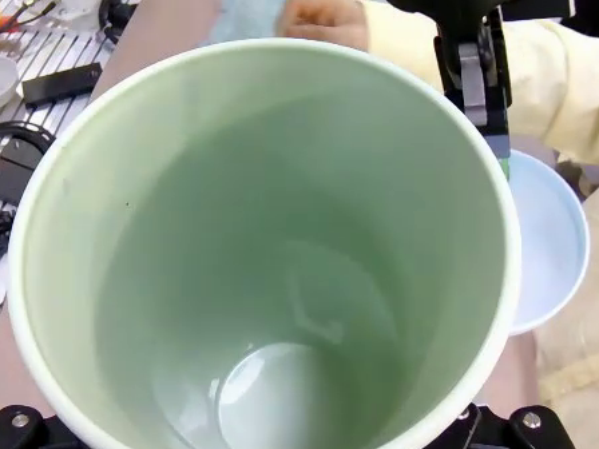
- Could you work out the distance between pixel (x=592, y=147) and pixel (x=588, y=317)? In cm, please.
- 17.4 cm.
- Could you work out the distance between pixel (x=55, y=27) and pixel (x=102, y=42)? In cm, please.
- 11.3 cm.
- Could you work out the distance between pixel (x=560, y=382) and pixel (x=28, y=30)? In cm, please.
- 105.6 cm.
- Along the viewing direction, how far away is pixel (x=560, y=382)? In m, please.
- 0.452 m.
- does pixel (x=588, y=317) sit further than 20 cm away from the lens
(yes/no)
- Yes.
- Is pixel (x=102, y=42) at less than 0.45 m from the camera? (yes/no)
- No.
